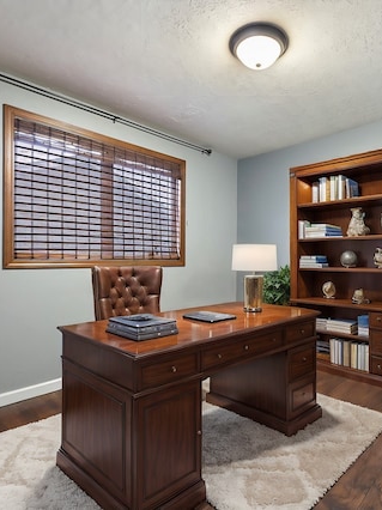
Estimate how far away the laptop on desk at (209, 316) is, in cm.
214.8
